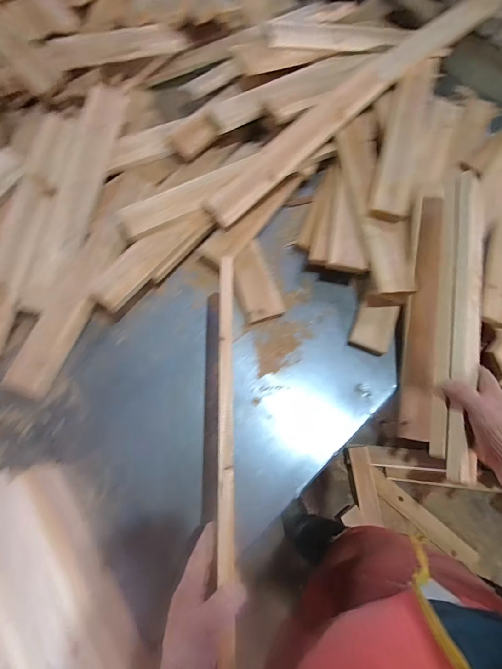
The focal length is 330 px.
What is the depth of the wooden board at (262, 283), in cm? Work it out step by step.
Opposite edges: (239, 252), (269, 319)
Actual span ≈ 14.8 cm
Apparent span = √((269 − 239)² + (319 − 252)²) = 73 px
Distance from the camera = focal length × actual span / apparent span = 330 × 14.8 / 73 = 66.9 cm
